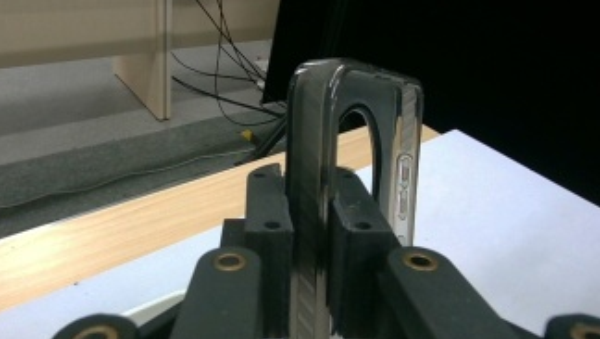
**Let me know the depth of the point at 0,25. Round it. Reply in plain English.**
1.2m, roughly.

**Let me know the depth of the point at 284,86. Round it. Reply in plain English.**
1.6m, roughly.

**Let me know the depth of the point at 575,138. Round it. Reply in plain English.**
1.0m, roughly.

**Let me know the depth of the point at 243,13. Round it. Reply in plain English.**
1.7m, roughly.

